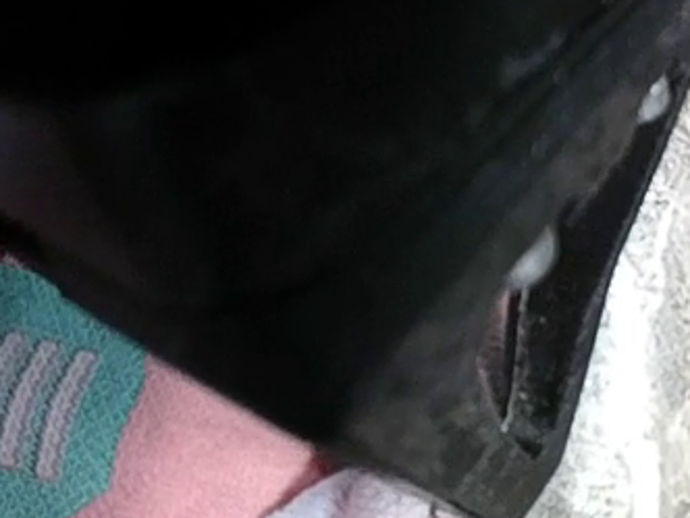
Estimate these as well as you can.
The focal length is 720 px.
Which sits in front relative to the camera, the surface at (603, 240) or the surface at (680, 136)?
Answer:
The surface at (603, 240)
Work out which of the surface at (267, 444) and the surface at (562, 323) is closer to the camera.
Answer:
The surface at (562, 323)
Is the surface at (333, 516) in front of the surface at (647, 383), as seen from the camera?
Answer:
Yes
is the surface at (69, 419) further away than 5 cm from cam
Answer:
Yes
